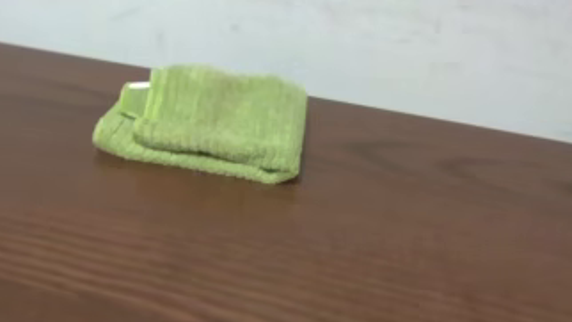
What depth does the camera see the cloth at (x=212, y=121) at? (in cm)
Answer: 48.3
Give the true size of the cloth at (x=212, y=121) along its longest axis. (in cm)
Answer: 16.1
